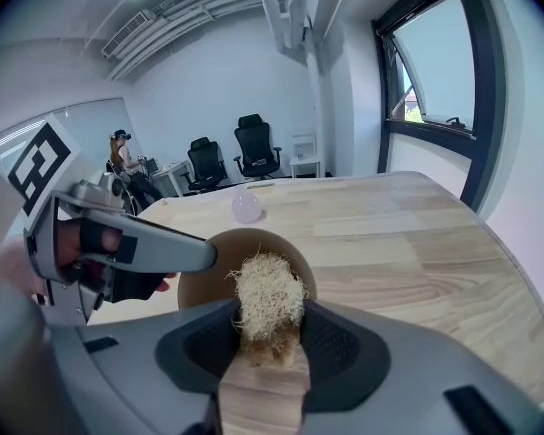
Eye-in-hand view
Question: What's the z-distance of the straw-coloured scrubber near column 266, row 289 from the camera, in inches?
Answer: around 3.7 in

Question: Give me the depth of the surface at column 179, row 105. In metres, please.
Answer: around 1.987 m

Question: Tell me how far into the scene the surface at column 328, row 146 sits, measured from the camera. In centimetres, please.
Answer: around 195.3 cm

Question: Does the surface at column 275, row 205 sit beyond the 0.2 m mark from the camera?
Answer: yep

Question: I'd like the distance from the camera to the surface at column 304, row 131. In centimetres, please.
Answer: around 210.8 cm

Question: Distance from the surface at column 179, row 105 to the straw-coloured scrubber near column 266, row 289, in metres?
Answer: around 3.116 m

